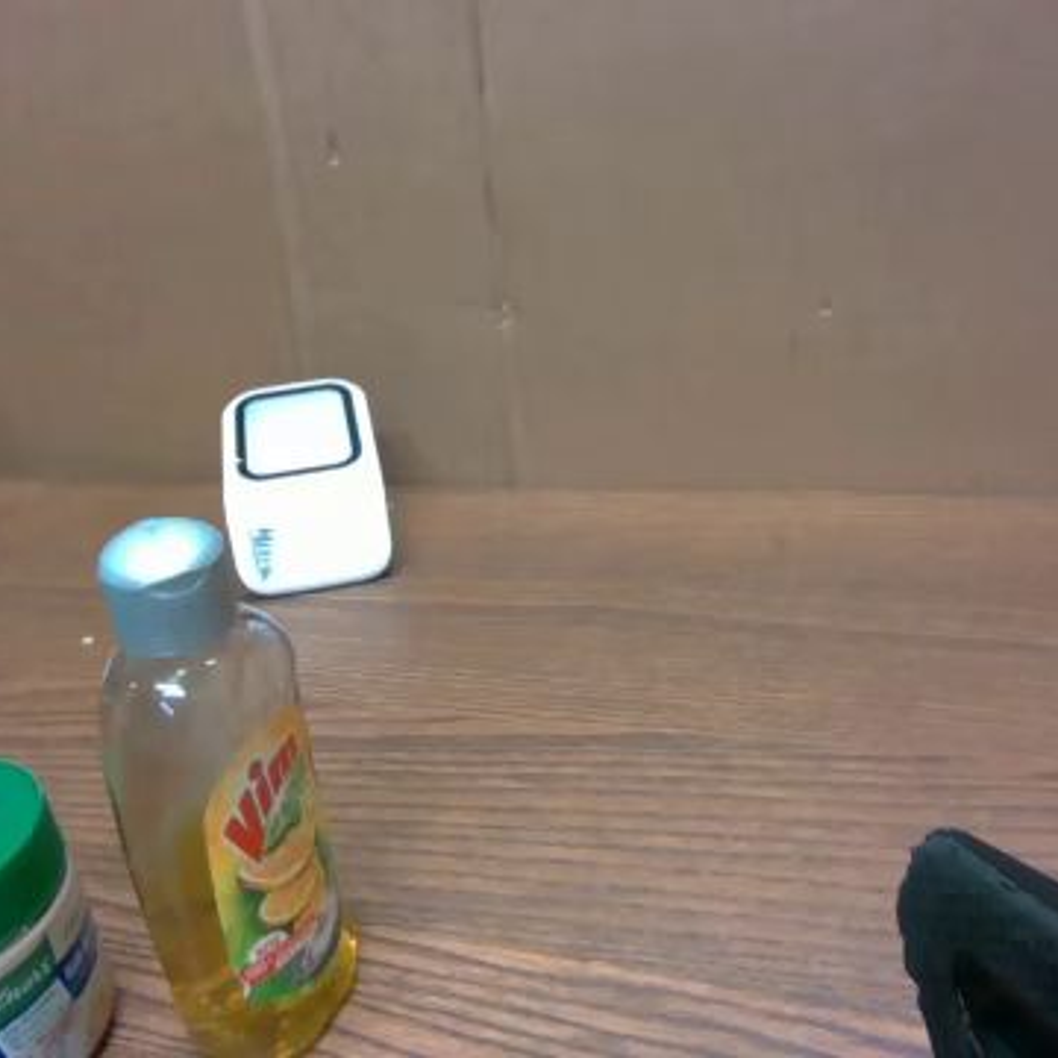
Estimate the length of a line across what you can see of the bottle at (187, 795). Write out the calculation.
Physical span ≈ 5.2 cm
Endpoints: (116, 811), (314, 767)
Span in the image = √((314 - 116)² + (811 - 767)²) = 203 px
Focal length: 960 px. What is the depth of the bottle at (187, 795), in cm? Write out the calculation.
Distance from the camera = focal length × physical span / span in the image = 960 × 5.2 / 203 = 24.6 cm
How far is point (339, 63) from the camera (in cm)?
57.3
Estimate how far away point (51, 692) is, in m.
0.480
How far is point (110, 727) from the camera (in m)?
0.240
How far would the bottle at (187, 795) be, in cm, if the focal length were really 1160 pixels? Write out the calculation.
Distance from the camera = focal length × physical span / span in the image = 1160 × 5.2 / 203 = 29.7 cm
